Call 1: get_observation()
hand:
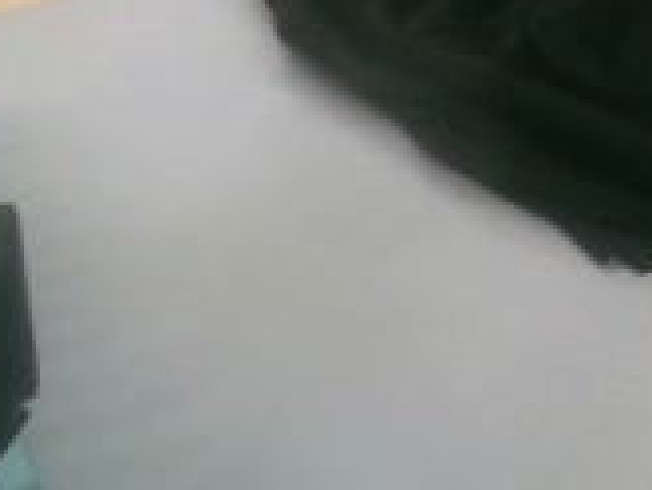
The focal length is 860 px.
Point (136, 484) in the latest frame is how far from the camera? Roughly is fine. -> Approximately 20 centimeters.
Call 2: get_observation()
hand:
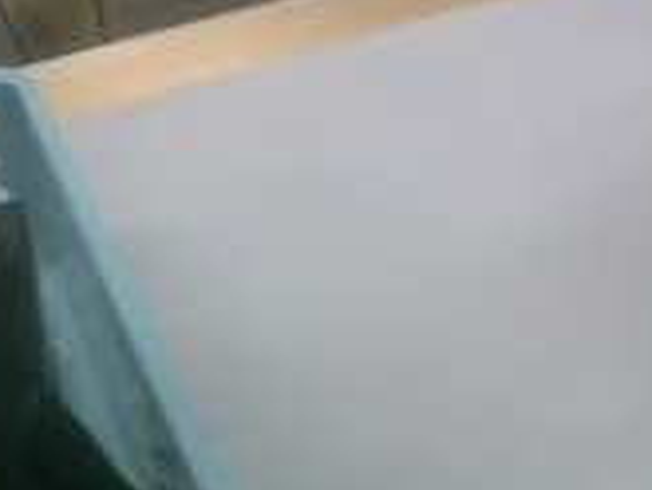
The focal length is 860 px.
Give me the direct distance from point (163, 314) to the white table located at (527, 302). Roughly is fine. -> Approximately 13 centimeters.
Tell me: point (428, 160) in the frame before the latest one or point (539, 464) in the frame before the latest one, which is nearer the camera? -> Point (539, 464) in the frame before the latest one.
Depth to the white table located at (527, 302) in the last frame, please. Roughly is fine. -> Approximately 32 centimeters.
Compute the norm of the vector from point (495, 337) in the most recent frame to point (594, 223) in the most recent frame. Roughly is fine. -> Approximately 8 centimeters.
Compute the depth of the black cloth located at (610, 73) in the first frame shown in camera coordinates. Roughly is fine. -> Approximately 28 centimeters.
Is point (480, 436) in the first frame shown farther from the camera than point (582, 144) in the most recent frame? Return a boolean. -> False
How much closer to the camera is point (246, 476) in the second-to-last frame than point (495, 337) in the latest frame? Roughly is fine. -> 10 centimeters.
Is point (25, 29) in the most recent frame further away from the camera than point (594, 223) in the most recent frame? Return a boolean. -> True
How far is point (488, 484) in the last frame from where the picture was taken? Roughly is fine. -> Approximately 27 centimeters.
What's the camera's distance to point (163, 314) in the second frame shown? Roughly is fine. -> Approximately 32 centimeters.
